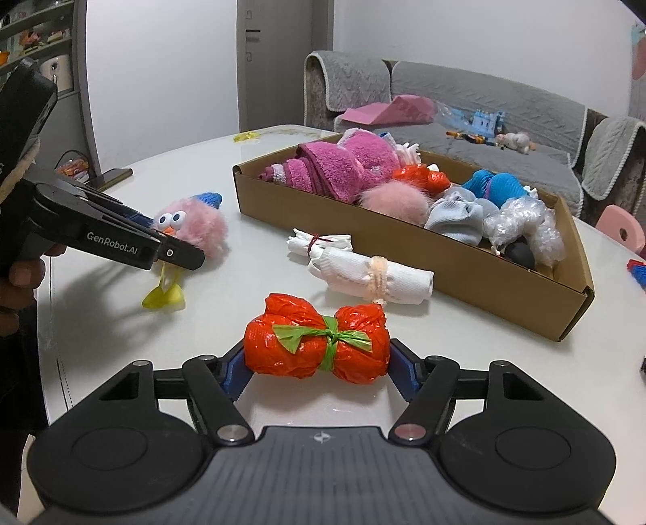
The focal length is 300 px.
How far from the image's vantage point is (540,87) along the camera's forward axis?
1.040 meters

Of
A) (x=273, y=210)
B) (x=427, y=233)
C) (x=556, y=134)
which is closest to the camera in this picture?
(x=427, y=233)

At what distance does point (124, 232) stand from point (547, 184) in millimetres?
1145

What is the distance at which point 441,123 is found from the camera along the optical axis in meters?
1.227

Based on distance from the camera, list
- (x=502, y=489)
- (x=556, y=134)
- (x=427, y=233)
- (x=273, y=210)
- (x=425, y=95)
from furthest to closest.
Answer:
(x=425, y=95) > (x=556, y=134) > (x=273, y=210) > (x=427, y=233) > (x=502, y=489)

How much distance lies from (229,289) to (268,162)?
0.539 feet

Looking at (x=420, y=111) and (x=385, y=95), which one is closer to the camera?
(x=420, y=111)

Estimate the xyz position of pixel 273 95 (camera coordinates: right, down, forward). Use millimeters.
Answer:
(-314, -1189, 1713)

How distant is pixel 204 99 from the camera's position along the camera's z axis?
133.4 centimetres

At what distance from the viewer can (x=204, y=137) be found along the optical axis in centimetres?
146.3

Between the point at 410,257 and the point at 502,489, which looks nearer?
the point at 502,489

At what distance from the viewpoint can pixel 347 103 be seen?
1.334 metres

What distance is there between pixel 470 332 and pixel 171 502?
0.625 feet

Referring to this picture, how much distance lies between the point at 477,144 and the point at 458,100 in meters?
0.488

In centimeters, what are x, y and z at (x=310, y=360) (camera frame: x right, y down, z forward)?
(-0.4, 3.4, 12.1)

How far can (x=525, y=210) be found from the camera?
0.203 metres

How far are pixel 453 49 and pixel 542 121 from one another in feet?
2.229

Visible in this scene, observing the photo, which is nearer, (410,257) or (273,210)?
(410,257)

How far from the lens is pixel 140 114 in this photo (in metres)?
1.130

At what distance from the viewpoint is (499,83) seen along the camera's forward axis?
1.126 metres

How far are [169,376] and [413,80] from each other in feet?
6.162

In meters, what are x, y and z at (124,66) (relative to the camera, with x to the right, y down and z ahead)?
(-0.920, -0.983, 0.921)

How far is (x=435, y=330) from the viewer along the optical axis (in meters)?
0.183
